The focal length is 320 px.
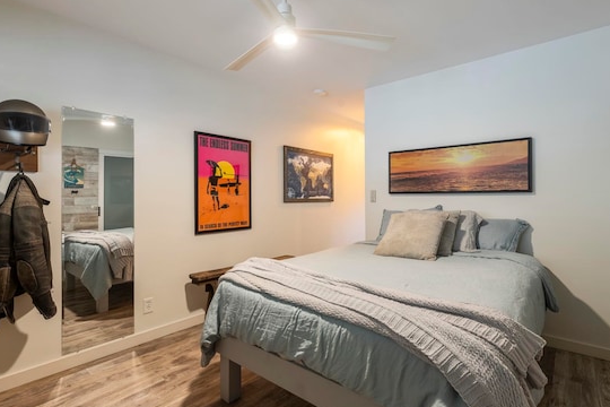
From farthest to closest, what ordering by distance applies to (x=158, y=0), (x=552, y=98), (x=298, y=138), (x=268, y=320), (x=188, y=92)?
(x=298, y=138) > (x=188, y=92) > (x=552, y=98) > (x=158, y=0) > (x=268, y=320)

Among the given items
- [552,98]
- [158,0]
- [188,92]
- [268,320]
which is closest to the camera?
[268,320]

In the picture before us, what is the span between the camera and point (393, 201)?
339 cm

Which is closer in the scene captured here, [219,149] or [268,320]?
[268,320]

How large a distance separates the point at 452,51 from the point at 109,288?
3393 mm

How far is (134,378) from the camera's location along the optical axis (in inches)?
86.4

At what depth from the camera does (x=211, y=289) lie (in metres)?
3.03

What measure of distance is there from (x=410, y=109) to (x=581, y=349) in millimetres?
2499

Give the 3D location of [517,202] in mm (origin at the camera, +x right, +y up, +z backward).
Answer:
(1798, 5, -2639)

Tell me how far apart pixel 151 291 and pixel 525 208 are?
10.6ft

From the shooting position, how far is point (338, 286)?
59.1 inches

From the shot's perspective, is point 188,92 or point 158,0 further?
point 188,92

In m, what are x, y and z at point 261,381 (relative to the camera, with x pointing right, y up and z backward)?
(-0.28, -1.16, -2.12)

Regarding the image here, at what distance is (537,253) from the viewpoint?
2538 mm

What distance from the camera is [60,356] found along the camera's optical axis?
2323mm

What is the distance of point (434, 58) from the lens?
283 centimetres

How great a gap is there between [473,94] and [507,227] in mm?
1246

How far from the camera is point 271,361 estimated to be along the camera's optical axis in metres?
1.62

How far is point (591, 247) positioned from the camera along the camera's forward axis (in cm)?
232

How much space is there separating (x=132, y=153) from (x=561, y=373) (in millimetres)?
3555

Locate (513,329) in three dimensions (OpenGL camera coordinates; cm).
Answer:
(73, -44, -110)

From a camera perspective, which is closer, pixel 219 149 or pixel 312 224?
pixel 219 149

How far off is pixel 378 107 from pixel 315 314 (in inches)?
108
